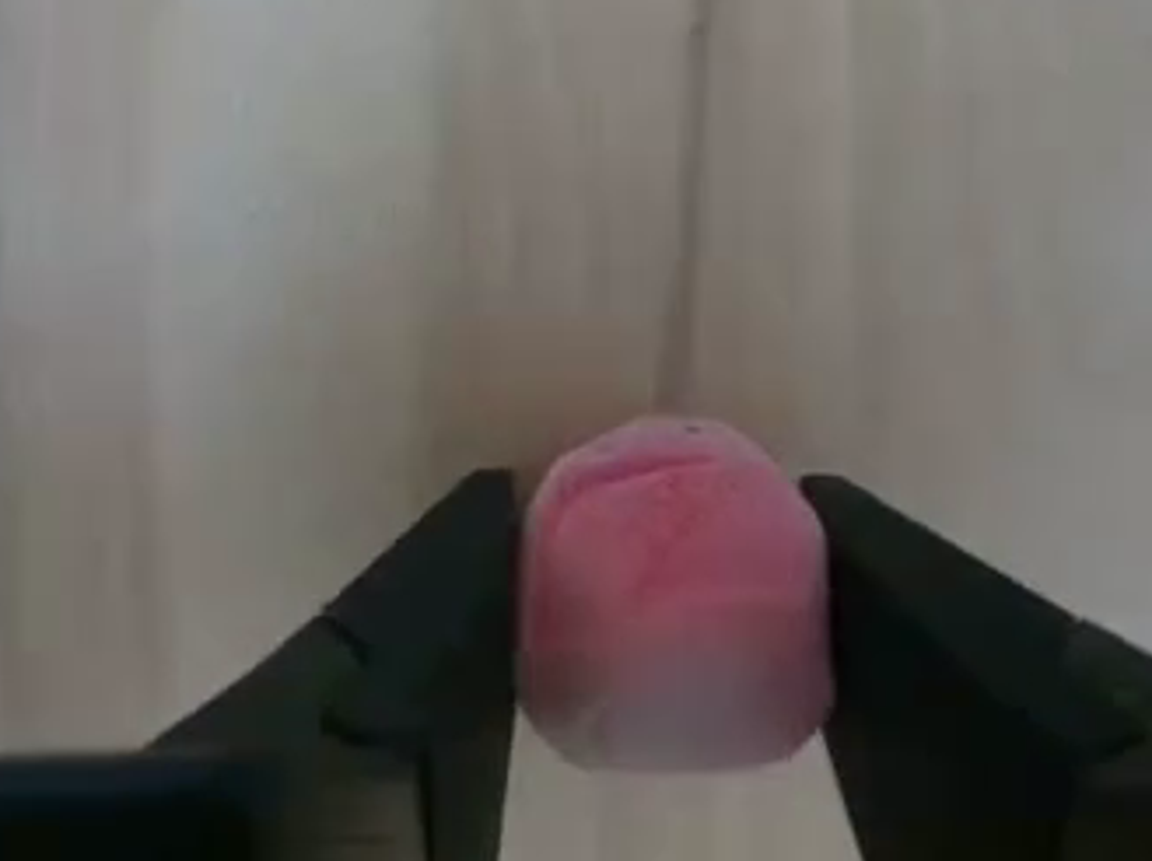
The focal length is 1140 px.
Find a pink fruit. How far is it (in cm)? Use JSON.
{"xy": [677, 558], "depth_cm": 8.8}
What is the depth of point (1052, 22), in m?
0.118
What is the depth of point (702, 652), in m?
0.087
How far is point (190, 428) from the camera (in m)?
0.109
